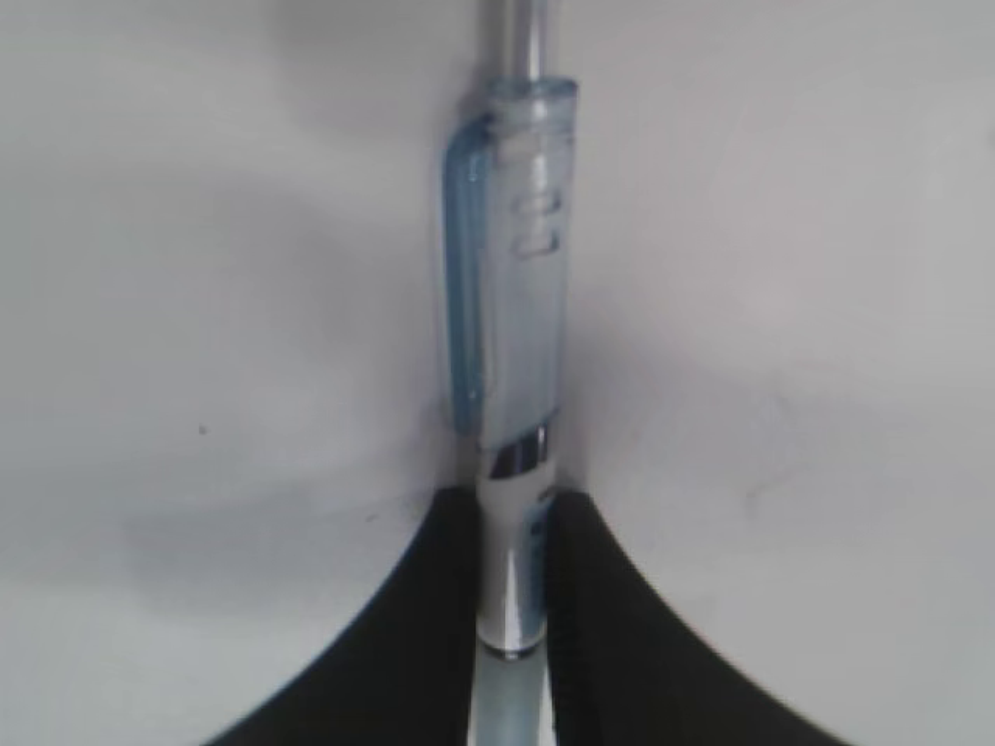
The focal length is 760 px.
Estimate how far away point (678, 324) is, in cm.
10.4
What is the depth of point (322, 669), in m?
0.073
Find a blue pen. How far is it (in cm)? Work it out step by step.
Location: (509, 159)
Edges: (450, 324), (563, 330)
Size in pixels = sqrt((563 - 450)**2 + (330 - 324)**2) = 113 px
Real size ~ 1.4 cm
Depth = focal length * real size / size in pixels = 760 * 1.4 / 113 = 9.4 cm
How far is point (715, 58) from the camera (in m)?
0.090
